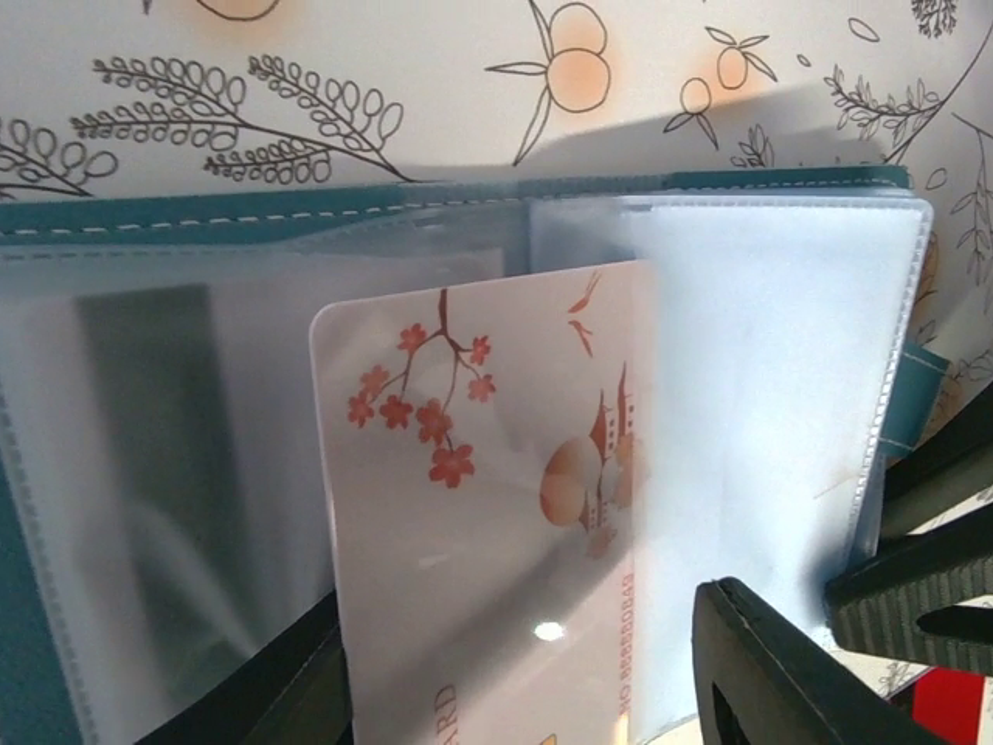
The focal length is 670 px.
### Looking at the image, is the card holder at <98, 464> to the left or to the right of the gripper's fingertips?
left

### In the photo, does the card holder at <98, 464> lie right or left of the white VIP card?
left

